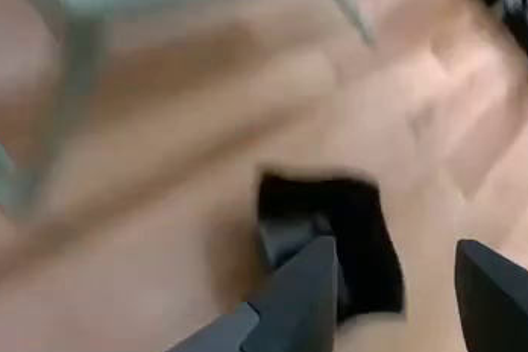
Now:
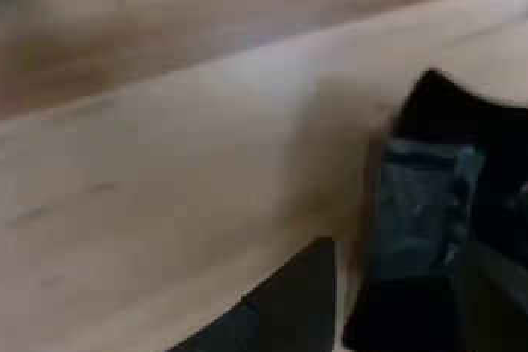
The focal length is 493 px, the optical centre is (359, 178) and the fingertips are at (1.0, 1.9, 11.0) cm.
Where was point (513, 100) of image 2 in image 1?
[323, 177]
